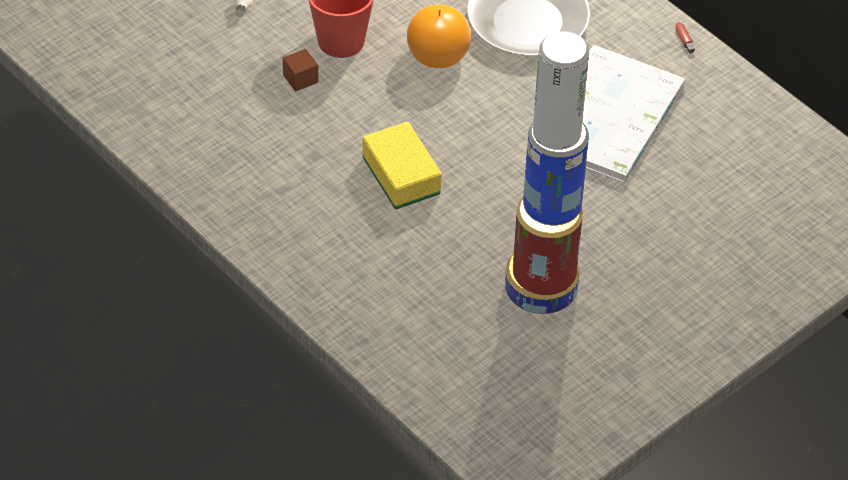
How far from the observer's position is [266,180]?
122.87 inches

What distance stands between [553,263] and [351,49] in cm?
48.0

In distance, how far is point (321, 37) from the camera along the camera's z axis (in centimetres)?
323.6

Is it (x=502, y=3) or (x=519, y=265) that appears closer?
(x=519, y=265)

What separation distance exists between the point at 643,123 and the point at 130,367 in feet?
3.562

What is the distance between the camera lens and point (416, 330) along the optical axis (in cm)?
297.8

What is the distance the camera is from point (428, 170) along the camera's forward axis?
3.086 meters

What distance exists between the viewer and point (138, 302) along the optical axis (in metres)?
4.007

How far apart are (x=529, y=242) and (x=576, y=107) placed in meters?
0.213

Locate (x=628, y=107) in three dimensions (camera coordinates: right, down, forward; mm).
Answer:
(250, -162, 3191)

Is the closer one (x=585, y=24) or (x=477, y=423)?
(x=477, y=423)

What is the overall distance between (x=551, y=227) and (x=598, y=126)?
1.028 feet

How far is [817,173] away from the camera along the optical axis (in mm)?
3146

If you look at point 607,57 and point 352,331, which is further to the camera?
point 607,57

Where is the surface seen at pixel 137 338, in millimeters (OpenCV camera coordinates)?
(-436, 150, 3961)

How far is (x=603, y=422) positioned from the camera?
2.899 meters

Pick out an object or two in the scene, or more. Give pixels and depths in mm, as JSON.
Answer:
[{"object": "book", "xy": [623, 110], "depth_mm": 3188}, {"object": "cube", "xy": [300, 70], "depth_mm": 3195}]

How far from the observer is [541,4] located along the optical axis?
3319mm
